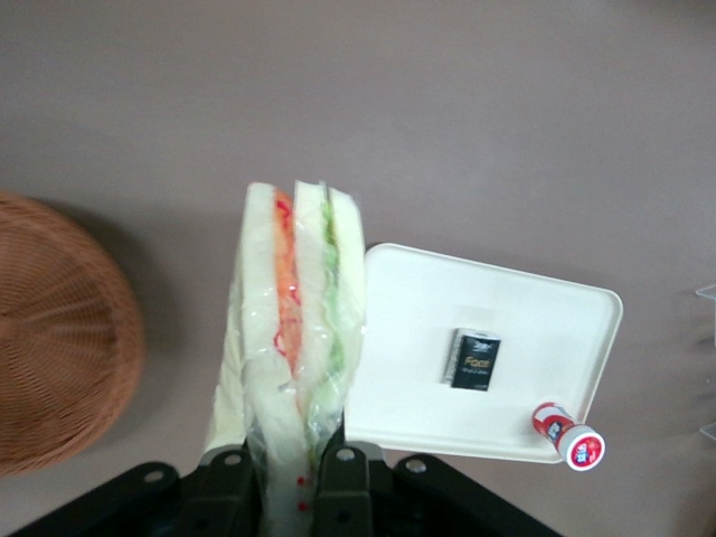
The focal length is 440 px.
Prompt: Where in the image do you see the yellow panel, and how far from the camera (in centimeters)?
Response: I can't tell, because I don't see any yellow panel.

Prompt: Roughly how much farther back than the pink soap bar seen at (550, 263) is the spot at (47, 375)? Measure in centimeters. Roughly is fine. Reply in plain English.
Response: The camera can't see the pink soap bar from here.

Prompt: Looking at this photo, what's the depth of the spot at (326, 114)? Measure in centimeters. Roughly is fine. Reply in plain English.
Response: The depth is 48 cm.

Prompt: What depth does the camera see the basket at? Measure in centimeters. Roughly is fine. Reply in plain English.
Response: Estimated at 47 cm.

